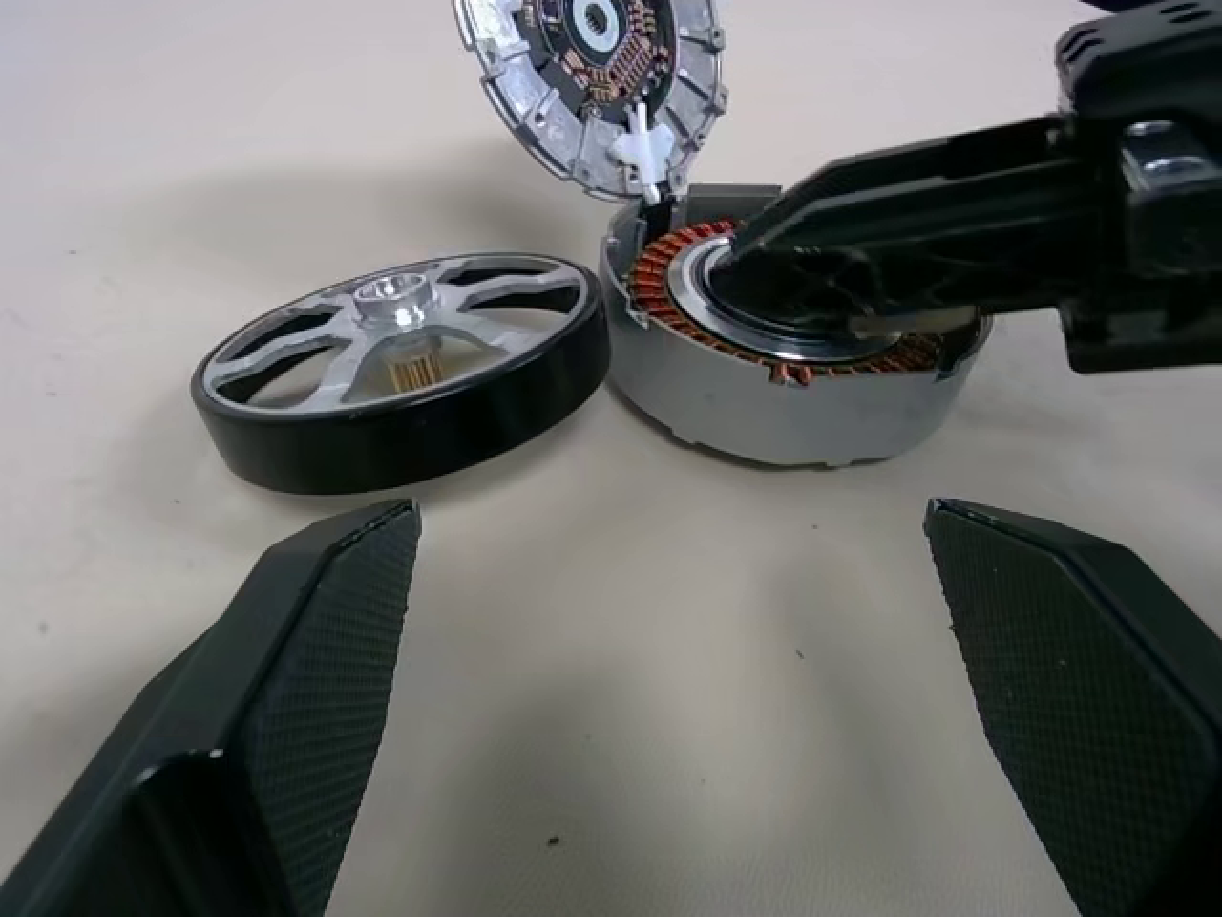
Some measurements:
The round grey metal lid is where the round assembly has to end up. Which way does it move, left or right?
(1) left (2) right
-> (2)
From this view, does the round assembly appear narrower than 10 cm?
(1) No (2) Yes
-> (2)
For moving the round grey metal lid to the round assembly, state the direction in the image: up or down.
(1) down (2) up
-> (1)
